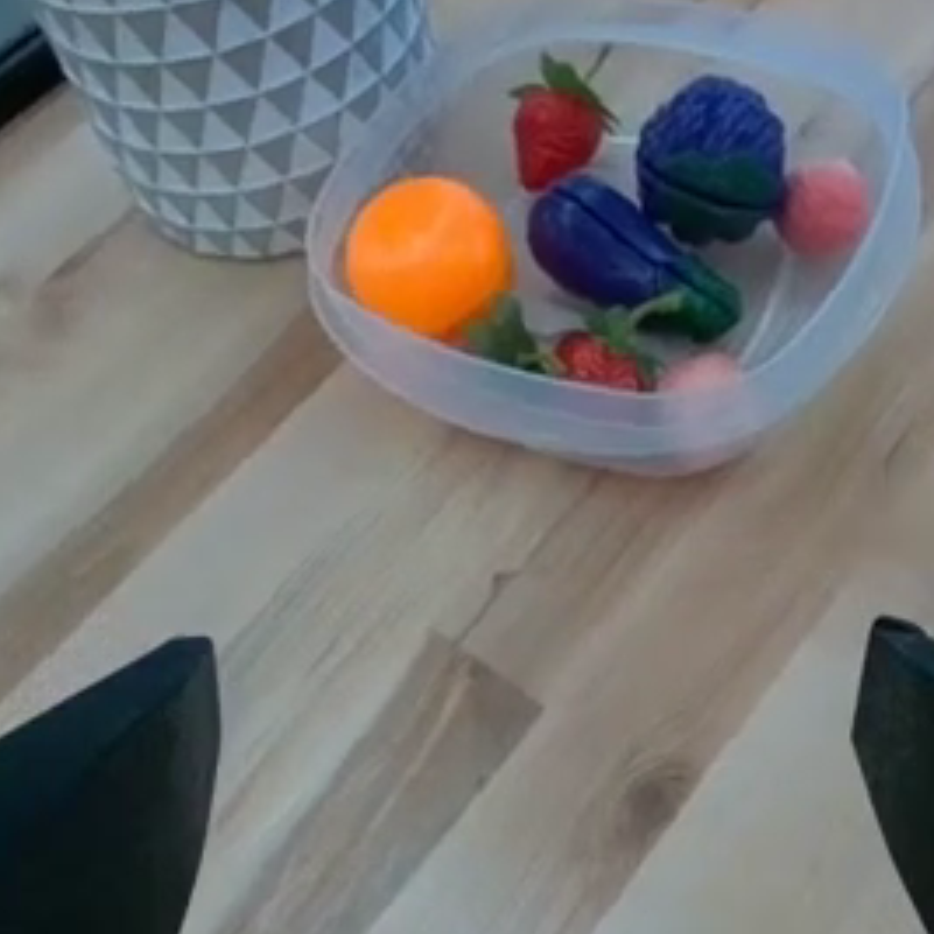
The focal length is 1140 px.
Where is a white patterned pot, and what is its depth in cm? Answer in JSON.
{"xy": [239, 29], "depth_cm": 34.4}
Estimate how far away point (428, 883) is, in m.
0.287
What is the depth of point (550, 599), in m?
0.325
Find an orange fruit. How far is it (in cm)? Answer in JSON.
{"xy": [425, 246], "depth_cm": 34.0}
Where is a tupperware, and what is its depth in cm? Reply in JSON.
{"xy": [439, 134], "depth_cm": 40.0}
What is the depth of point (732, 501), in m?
0.332
